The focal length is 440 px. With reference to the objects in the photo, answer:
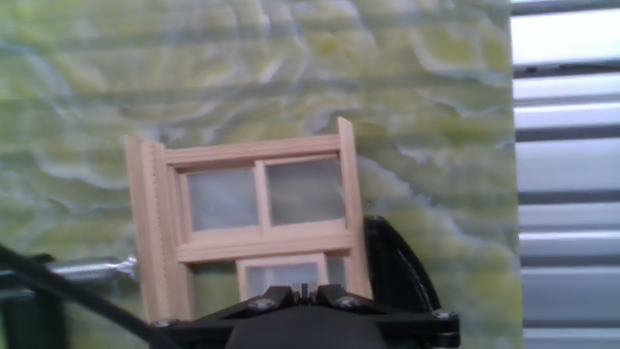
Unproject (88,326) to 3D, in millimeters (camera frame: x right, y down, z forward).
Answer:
(-157, 109, 309)

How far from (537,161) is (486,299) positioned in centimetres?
9.2

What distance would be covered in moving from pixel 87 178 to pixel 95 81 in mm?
68

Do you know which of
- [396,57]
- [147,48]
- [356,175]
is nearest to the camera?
[356,175]

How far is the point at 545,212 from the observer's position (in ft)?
0.899

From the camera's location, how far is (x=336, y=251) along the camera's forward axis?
0.271m

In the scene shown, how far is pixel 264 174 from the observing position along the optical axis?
0.282 meters

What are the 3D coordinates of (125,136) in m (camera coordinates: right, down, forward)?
(-0.120, -0.022, 0.281)

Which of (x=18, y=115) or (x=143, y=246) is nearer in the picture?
(x=143, y=246)

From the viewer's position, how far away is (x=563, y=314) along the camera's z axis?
0.273 metres

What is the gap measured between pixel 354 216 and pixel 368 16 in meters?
0.131

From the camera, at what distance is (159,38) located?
0.304 metres

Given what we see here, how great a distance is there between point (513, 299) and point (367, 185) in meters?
0.115

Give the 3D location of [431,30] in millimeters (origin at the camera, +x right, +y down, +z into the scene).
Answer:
(76, -90, 282)

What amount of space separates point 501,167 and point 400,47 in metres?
0.099

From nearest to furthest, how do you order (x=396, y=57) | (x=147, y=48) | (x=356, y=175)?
(x=356, y=175)
(x=396, y=57)
(x=147, y=48)

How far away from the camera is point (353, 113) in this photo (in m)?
0.288

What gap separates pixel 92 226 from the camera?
30.9 cm

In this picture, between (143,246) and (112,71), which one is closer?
(143,246)

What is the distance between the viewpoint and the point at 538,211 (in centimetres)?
27.5

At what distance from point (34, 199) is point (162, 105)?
0.116 m

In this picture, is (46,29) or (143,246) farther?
(46,29)

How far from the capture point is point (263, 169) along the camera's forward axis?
28.1cm
